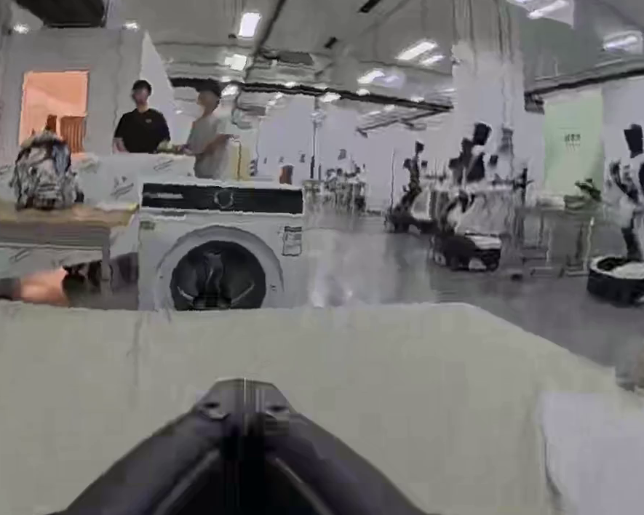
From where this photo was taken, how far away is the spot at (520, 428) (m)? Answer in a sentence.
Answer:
From the lens, the spot at (520, 428) is about 0.528 m away.
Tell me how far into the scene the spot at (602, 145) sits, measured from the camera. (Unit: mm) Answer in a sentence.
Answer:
From the viewpoint of this photo, the spot at (602, 145) is 3914 mm away.
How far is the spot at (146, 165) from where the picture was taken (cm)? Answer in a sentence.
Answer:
From where the picture was taken, the spot at (146, 165) is about 261.2 cm away.
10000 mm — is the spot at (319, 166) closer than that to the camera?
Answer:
yes
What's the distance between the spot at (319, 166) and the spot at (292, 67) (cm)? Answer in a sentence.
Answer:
The segment joining the spot at (319, 166) and the spot at (292, 67) has a length of 198.7 cm.
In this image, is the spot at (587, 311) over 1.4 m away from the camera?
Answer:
yes
